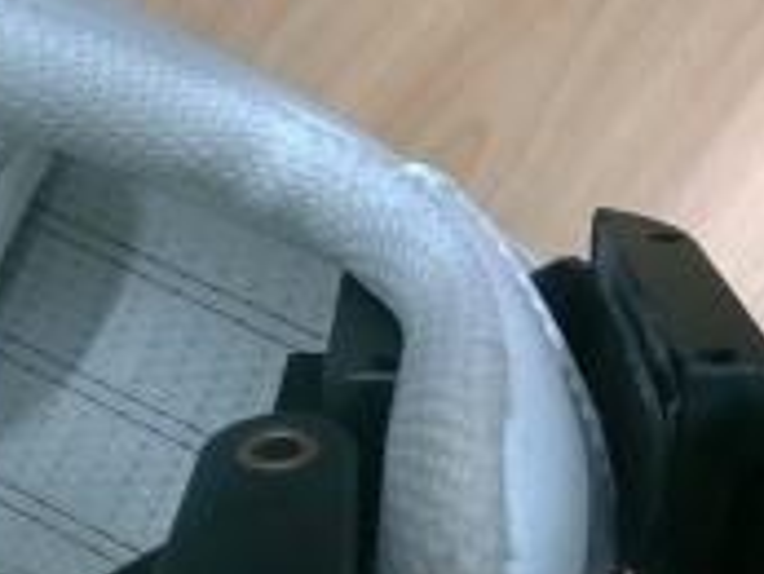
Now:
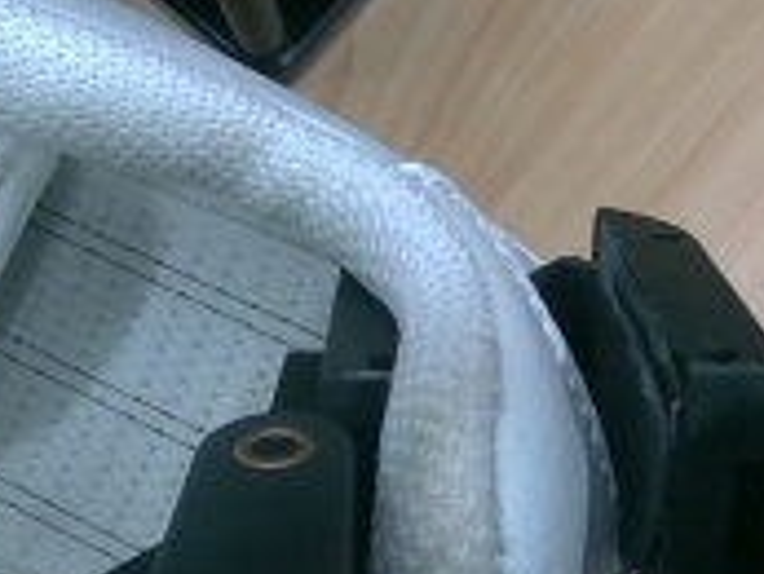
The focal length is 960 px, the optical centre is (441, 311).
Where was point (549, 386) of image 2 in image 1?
moved
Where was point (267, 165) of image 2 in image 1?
moved
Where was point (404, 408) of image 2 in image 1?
moved
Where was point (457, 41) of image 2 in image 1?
out of view
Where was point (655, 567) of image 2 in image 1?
on the gripper
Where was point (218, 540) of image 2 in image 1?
on the gripper
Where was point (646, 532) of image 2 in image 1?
on the gripper
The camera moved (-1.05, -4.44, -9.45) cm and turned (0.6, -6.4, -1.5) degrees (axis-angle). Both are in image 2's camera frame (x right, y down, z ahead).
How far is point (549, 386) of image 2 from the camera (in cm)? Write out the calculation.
Match in image 1: it moved, so can't triangulate
Depth ≈ 8.9 cm
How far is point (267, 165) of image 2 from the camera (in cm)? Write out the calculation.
Match in image 1: it moved, so can't triangulate
Depth ≈ 9.7 cm
